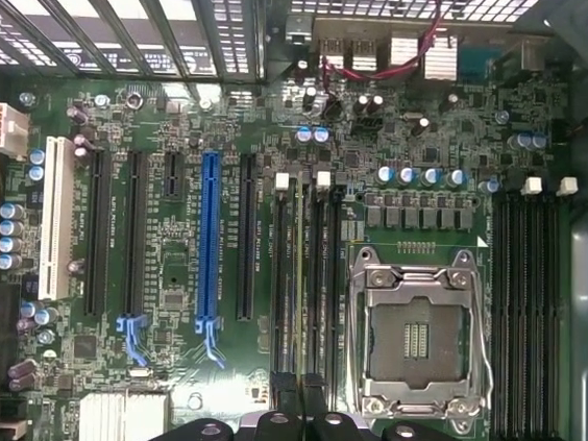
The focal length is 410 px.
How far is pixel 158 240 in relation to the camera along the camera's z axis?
224 millimetres

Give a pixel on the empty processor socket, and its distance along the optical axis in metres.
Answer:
(420, 333), 0.227 metres

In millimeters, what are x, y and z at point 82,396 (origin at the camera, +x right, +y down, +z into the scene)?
(-115, 96, 215)

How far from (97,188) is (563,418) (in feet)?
0.945

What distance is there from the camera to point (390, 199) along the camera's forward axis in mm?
234

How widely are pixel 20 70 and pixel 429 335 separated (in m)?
0.267

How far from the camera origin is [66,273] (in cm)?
21.3

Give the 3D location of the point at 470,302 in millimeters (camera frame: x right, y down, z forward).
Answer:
(97, 45, 228)

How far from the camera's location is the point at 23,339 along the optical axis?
215mm

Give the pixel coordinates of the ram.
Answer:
[299,279]

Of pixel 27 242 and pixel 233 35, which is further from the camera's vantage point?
pixel 27 242

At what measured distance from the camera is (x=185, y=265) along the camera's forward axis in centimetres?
22.4

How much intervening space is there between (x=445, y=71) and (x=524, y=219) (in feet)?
0.313

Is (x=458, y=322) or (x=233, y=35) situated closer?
(x=233, y=35)

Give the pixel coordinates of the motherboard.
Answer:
(165,380)

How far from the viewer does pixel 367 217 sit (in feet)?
0.750

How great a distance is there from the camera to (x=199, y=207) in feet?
0.745

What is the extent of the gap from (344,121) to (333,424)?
0.175 meters

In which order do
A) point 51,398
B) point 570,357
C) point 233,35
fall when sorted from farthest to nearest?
point 570,357, point 51,398, point 233,35

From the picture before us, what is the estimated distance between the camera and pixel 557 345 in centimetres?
23.1
